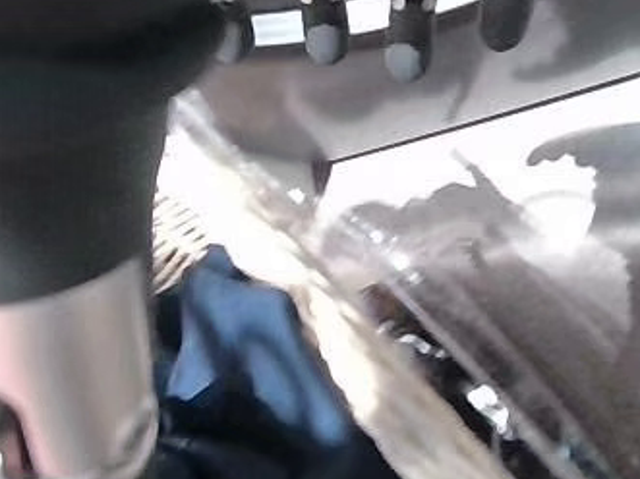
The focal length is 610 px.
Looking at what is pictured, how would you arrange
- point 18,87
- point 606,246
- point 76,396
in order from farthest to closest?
point 606,246
point 76,396
point 18,87

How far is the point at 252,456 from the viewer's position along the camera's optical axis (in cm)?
14.7

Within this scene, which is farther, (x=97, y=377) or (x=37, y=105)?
(x=97, y=377)

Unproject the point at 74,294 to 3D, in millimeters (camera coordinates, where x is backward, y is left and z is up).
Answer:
(-66, 26, -6)

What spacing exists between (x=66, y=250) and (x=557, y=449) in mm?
136

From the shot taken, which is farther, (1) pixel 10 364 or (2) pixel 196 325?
(2) pixel 196 325

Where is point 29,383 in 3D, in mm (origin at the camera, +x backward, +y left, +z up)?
(-69, 32, -16)

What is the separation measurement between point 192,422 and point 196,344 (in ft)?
0.072

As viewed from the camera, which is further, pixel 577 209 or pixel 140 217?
pixel 577 209

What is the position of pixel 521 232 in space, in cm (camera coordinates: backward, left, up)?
(-57.2, -19.1, 0.7)

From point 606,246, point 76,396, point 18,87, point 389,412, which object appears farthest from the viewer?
point 606,246

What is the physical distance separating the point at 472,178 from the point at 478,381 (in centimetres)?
47.1

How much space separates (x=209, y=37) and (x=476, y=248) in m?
0.568

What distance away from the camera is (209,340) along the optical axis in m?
0.170

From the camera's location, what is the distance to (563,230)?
0.544m

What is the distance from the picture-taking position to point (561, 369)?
534 millimetres

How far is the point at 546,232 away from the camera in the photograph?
21.83 inches

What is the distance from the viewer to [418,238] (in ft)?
2.149

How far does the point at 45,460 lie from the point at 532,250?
1.770 ft

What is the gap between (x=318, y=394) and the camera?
158mm

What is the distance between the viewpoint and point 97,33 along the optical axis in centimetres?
5.3

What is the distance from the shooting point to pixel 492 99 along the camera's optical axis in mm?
528

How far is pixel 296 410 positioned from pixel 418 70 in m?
0.094
